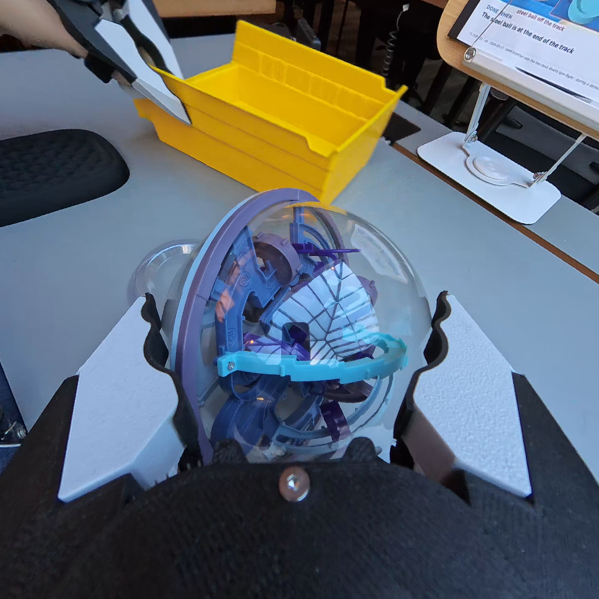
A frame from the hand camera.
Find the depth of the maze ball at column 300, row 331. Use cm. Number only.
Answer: 11.9
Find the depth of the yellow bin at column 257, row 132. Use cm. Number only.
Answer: 28.8
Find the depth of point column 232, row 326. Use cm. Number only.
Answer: 11.1
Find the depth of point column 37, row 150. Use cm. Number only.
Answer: 30.8
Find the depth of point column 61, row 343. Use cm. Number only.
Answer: 21.9
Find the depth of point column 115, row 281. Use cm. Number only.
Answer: 25.6
